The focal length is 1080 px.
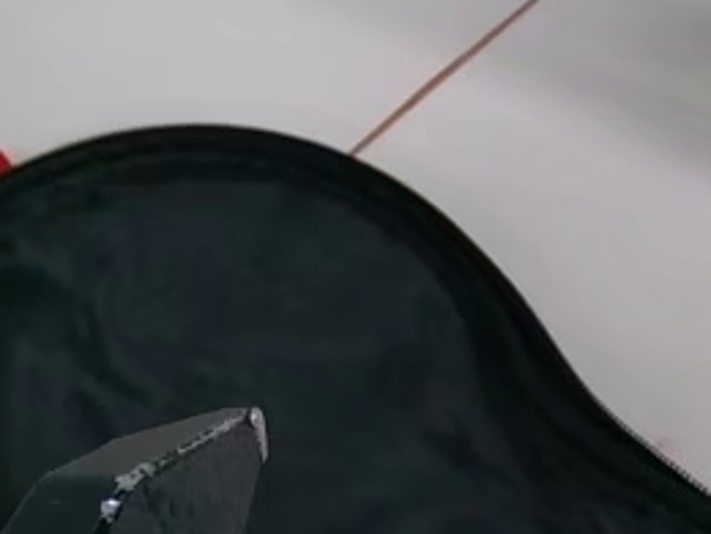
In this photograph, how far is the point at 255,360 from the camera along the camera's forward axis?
11.48 inches

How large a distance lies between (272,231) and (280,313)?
1.18 inches

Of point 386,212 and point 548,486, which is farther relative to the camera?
point 386,212

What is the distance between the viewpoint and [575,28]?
1.262 feet

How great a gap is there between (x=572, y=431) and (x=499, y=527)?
0.104 feet

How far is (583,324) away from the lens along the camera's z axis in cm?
29.1

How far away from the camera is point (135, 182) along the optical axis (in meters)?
0.338

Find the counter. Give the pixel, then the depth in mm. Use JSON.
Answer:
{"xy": [567, 116], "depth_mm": 350}

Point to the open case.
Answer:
(318, 527)

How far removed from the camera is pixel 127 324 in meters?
0.304

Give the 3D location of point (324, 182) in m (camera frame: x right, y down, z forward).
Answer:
(-0.008, -0.025, 0.328)

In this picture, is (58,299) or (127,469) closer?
(127,469)

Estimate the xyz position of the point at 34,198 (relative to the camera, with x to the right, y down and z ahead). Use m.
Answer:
(-0.091, -0.019, 0.334)

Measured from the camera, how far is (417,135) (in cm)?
35.1

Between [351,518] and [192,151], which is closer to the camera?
[351,518]

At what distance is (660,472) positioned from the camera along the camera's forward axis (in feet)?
0.828

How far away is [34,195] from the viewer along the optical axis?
0.335 metres

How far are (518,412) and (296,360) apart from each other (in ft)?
0.199

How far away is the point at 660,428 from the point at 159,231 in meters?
0.153
